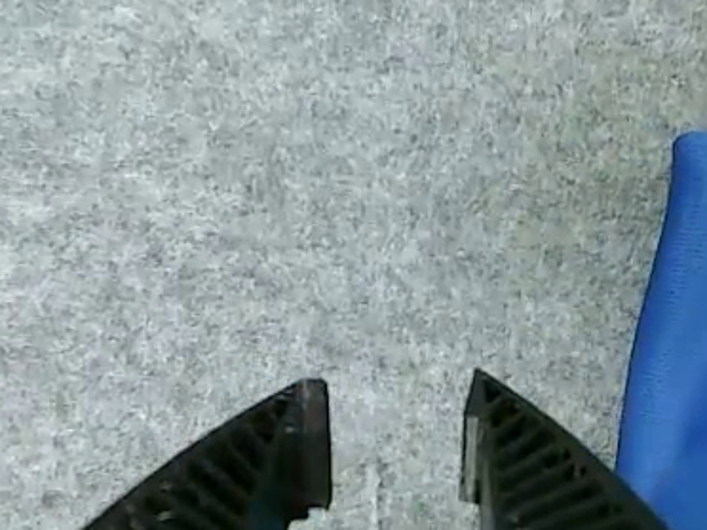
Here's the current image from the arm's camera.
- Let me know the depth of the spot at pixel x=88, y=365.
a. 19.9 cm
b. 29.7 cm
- a
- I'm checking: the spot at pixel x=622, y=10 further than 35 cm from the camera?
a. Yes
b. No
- b
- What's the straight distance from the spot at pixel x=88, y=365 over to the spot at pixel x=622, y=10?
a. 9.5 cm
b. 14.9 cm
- b
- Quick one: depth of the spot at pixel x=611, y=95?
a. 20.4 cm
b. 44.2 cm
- a
